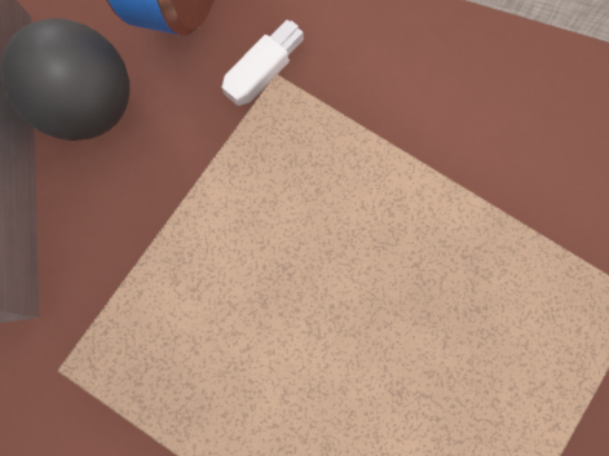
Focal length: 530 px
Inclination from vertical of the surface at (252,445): 90 degrees
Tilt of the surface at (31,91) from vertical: 52 degrees
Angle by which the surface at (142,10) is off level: 87 degrees
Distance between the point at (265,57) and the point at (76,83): 94 mm
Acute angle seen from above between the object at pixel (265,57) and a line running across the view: 49 degrees
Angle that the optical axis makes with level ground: 75 degrees
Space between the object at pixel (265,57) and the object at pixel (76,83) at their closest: 46 mm
